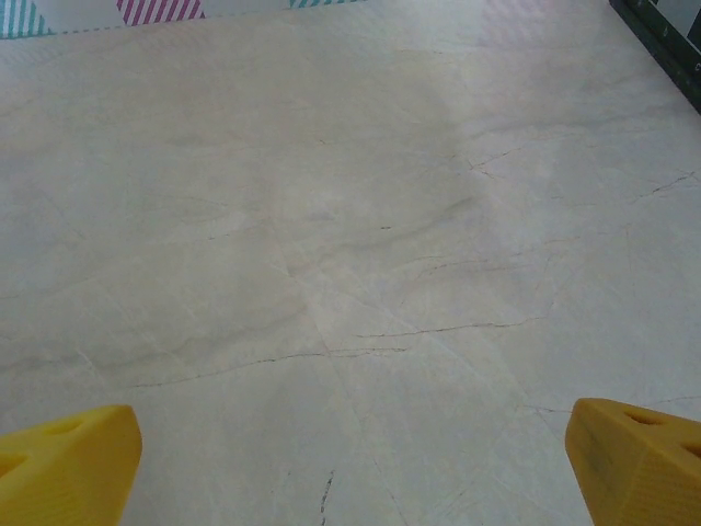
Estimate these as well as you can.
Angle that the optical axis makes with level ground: 52 degrees
